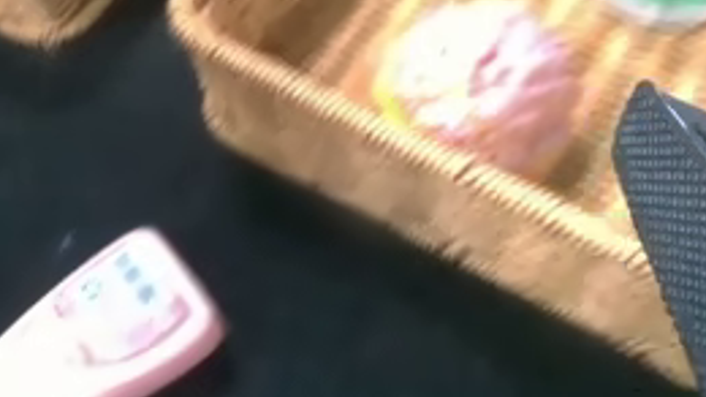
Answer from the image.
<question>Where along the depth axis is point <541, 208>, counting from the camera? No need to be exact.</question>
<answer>Around 271 millimetres.</answer>
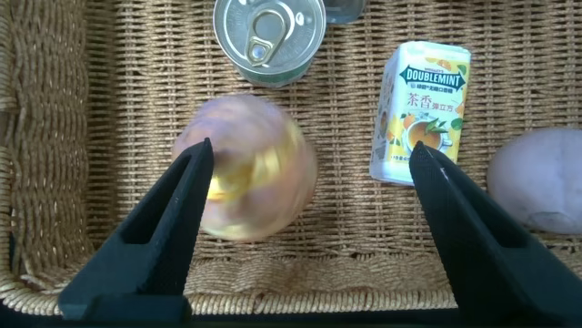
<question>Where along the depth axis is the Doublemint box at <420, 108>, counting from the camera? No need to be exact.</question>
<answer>Around 166 millimetres.</answer>
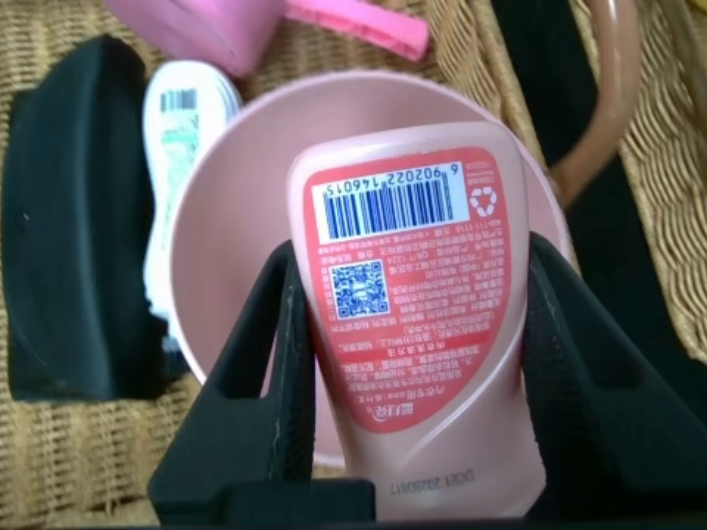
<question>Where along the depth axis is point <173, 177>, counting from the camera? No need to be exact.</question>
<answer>Around 225 millimetres.</answer>
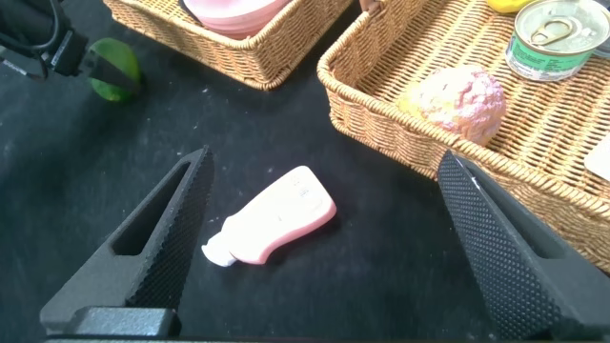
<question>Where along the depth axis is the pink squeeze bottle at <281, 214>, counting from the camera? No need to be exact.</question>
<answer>Around 254 millimetres.</answer>
